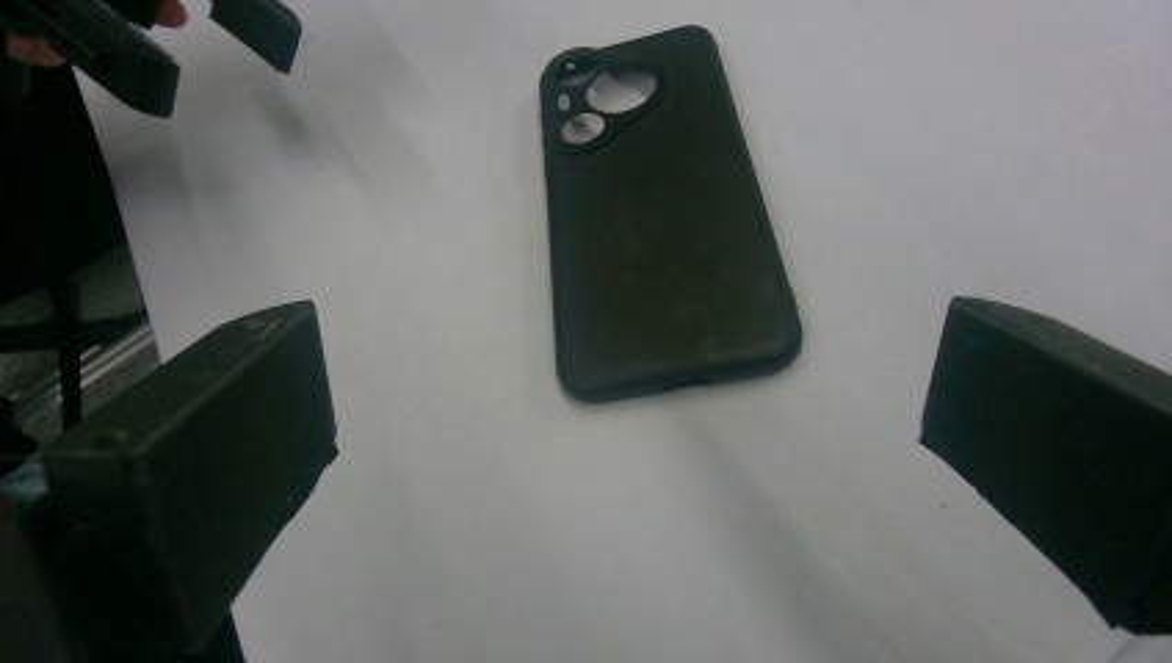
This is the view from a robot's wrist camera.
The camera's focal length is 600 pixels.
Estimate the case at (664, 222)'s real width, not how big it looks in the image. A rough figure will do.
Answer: About 0.07 metres.
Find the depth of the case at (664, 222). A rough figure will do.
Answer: About 0.21 metres.
